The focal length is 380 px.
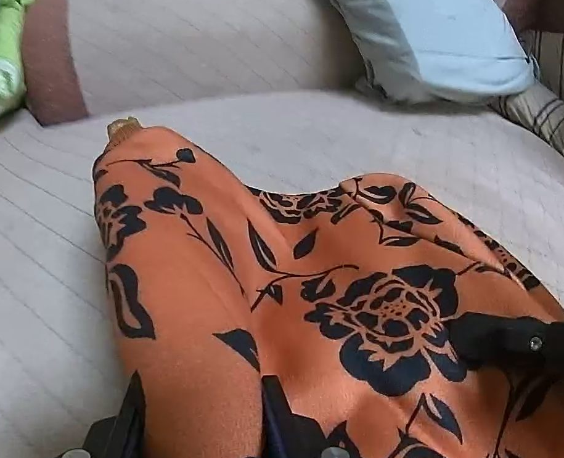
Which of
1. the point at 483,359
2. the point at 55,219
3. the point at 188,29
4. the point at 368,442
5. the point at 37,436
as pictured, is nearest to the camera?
the point at 368,442

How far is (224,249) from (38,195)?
266 mm

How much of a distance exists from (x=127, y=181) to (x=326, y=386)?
0.369ft

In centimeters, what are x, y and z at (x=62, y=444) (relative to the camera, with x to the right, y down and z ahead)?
(-11.2, 11.2, 14.7)

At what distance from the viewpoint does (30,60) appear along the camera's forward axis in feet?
1.410

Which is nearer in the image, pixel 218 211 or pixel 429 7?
pixel 218 211

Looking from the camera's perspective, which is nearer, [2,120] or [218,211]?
[218,211]

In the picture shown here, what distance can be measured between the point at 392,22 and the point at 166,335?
0.486 meters

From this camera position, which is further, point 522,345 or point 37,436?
point 37,436

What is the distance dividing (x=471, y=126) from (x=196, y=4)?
41.4 cm

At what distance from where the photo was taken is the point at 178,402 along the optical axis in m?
0.080

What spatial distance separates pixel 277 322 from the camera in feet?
0.483

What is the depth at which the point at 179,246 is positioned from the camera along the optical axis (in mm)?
118

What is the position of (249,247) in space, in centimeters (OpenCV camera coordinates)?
(-1.5, 0.8, 17.0)

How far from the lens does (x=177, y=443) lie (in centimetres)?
7.3

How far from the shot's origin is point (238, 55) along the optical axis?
19.52 inches

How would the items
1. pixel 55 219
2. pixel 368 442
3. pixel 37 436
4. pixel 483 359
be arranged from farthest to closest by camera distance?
pixel 55 219 → pixel 37 436 → pixel 483 359 → pixel 368 442

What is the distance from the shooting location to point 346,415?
110mm

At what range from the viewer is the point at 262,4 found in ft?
1.570

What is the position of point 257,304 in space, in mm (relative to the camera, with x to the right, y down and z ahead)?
(-10, 32, 157)

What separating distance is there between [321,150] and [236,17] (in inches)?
10.21

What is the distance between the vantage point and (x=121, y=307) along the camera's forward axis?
0.100 meters

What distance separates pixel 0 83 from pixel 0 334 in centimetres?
38.7
